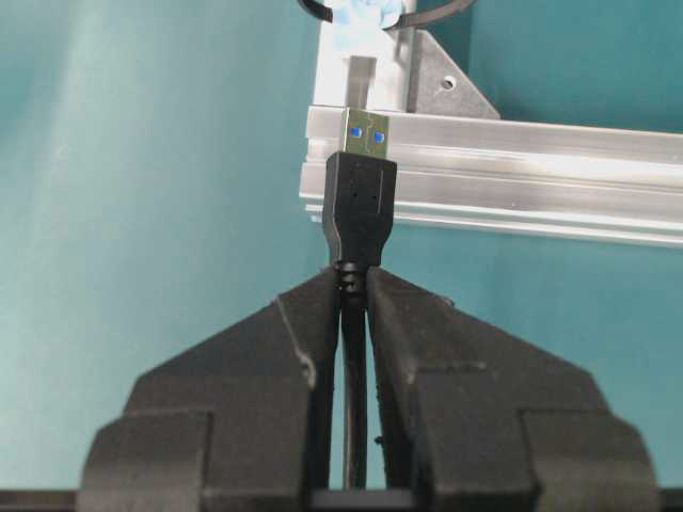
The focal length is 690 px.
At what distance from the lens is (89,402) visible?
242 millimetres

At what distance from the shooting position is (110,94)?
10.27 inches

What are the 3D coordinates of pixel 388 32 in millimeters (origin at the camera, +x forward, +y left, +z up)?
(219, -16, 74)

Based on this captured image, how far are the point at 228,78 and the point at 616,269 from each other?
0.508 feet

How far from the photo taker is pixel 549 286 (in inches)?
9.36

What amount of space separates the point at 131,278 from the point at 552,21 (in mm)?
179

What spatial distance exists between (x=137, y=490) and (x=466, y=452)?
33 mm

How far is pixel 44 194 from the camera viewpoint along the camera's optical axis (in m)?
0.256

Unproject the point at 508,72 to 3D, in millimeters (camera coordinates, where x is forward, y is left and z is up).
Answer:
(253, -62, 71)

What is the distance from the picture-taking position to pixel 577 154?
21.6 centimetres

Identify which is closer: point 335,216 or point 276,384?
point 276,384

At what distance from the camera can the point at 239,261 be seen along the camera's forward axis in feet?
0.810

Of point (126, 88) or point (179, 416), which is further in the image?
point (126, 88)

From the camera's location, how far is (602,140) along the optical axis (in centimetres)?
21.4

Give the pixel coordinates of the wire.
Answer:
(360, 209)

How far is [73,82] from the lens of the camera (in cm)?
26.3

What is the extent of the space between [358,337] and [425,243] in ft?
0.300

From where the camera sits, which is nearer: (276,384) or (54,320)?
(276,384)
